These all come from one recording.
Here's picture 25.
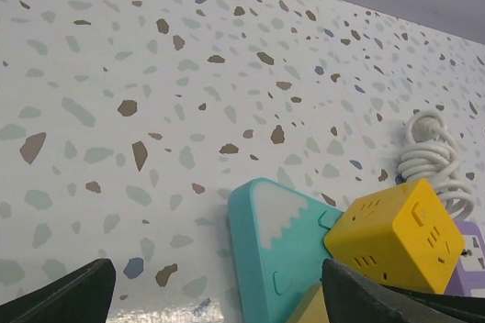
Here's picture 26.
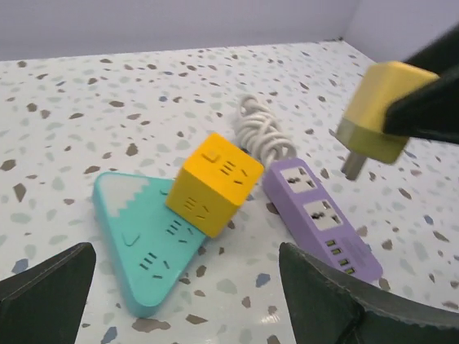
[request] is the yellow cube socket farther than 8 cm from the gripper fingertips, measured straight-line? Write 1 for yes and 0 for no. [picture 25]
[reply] 1
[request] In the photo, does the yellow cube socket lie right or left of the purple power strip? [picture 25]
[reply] Left
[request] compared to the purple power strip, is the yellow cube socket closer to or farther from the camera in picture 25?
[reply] Closer
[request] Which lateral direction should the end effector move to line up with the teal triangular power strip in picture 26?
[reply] Left
